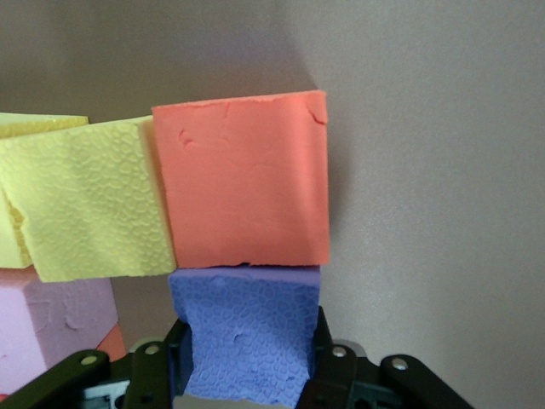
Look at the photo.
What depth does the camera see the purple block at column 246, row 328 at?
0.130 m
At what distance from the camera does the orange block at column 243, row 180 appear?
0.117 m
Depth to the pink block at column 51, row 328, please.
0.153 m
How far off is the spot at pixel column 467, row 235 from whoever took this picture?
0.175 m
